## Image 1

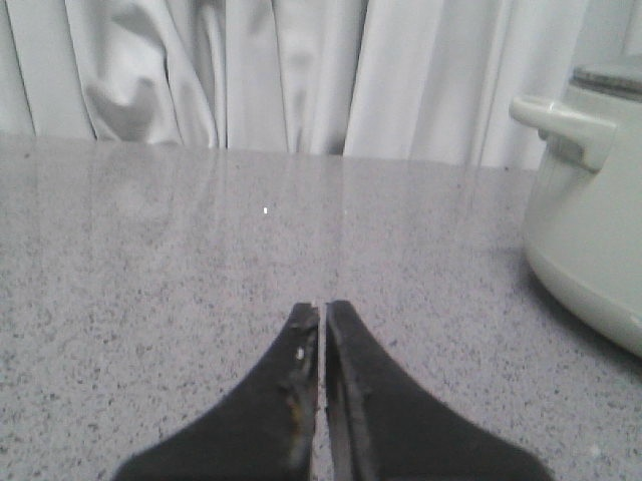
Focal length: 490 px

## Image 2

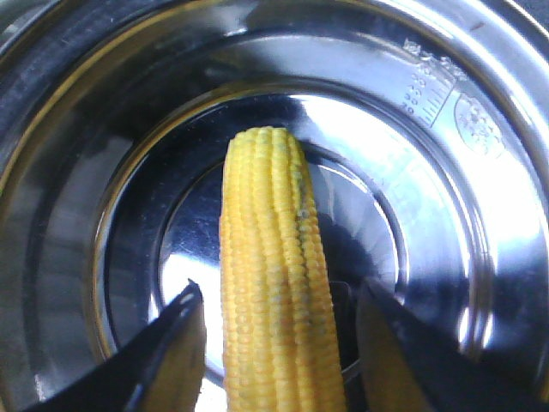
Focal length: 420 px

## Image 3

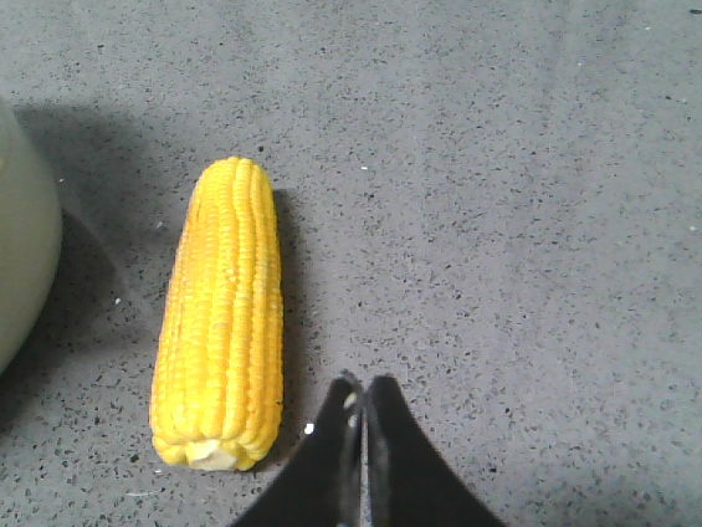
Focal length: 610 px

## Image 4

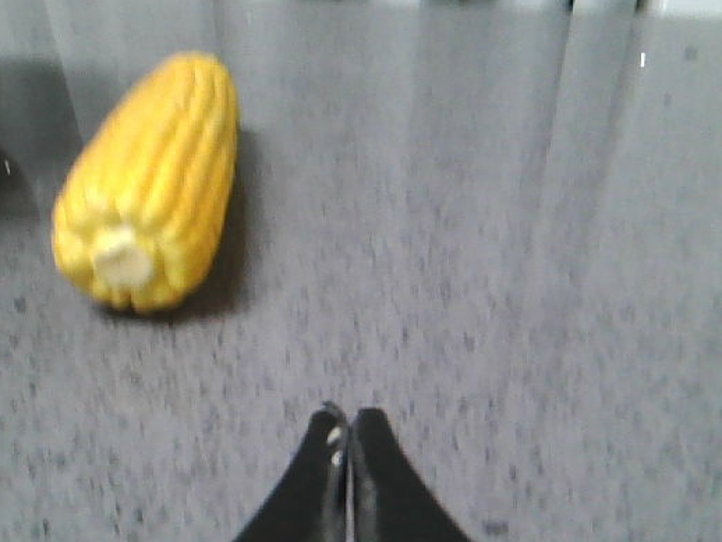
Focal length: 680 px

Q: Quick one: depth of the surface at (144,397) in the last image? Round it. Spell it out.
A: Twenty centimetres.
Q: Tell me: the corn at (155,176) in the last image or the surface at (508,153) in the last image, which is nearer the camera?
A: The corn at (155,176) in the last image.
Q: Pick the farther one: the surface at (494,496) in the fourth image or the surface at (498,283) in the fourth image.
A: The surface at (498,283) in the fourth image.
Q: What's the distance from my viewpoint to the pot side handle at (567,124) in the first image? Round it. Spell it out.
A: Twenty-six centimetres.
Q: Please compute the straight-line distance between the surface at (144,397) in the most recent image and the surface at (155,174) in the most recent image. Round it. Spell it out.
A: Seven centimetres.
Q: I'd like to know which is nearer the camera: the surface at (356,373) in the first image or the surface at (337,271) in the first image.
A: The surface at (356,373) in the first image.
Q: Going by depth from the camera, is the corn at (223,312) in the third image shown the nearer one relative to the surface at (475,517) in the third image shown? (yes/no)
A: No.
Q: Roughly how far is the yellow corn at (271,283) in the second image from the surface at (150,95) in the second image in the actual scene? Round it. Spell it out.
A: Eleven centimetres.
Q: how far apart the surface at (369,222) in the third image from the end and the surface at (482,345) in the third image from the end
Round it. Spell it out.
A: Seven centimetres.
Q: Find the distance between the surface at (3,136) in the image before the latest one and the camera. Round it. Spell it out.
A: Twenty-one centimetres.
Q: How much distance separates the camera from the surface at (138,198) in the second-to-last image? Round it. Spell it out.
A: Thirty-six centimetres.
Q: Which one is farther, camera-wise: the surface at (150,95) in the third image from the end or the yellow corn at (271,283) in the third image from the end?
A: The surface at (150,95) in the third image from the end.
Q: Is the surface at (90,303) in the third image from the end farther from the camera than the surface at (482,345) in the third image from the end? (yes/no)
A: Yes.
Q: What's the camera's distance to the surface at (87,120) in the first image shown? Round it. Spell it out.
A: Sixty-one centimetres.
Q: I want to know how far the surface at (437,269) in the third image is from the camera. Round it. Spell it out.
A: Thirty-one centimetres.
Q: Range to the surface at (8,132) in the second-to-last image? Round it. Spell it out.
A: Twenty-one centimetres.
